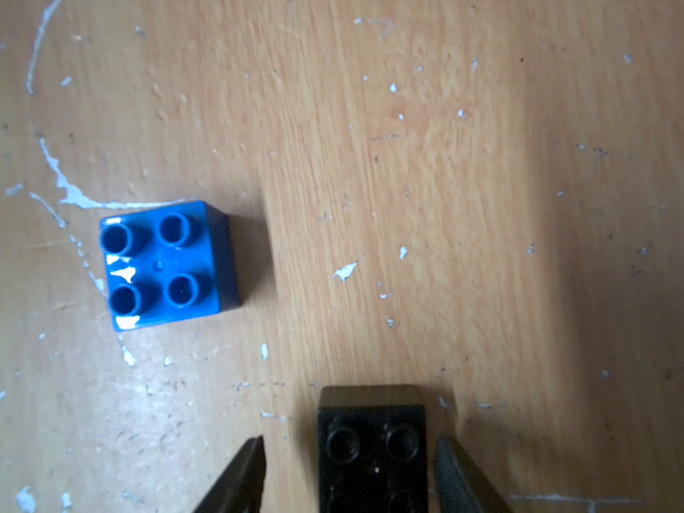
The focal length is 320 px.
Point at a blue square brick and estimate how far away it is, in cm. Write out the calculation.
Pixel: (169, 264)
Edge pixels: (158, 208), (178, 319)
Size in pixels = sqrt((178 - 158)**2 + (319 - 208)**2) = 113 px
Physical size ~ 3.0 cm
Distance = focal length * physical size / size in pixels = 320 * 3.0 / 113 = 8.5 cm
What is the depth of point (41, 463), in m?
0.109
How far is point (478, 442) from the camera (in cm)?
11.0
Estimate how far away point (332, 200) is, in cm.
11.2
